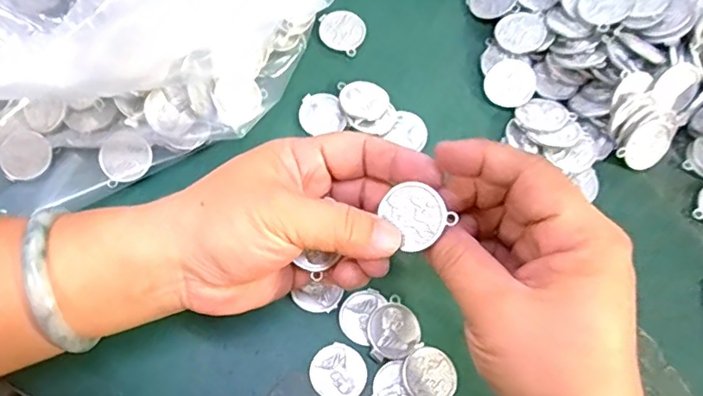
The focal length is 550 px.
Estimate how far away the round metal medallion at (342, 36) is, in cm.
35.3
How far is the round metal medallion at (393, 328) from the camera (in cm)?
29.3
